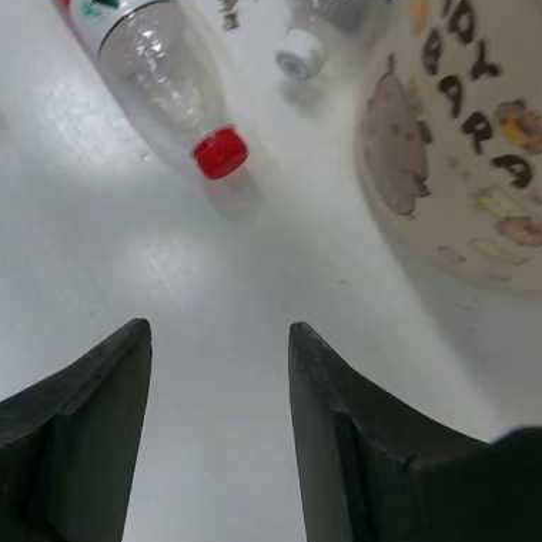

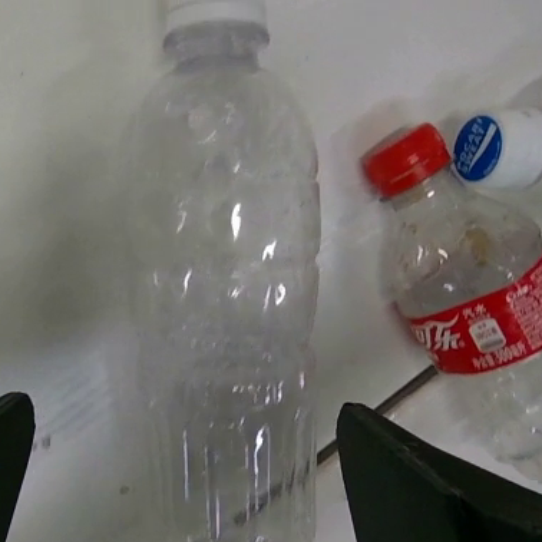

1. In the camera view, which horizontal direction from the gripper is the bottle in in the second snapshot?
right
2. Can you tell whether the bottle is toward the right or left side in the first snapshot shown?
left
